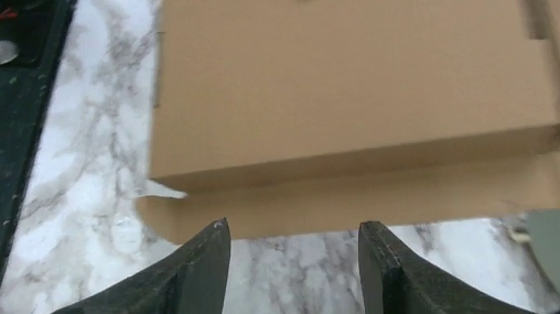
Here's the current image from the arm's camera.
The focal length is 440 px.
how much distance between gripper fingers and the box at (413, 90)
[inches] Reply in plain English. About 3.6 inches straight-line.
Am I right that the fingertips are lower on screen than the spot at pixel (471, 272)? No.
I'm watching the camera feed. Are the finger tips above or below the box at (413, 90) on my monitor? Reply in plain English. In the picture, the finger tips are below the box at (413, 90).
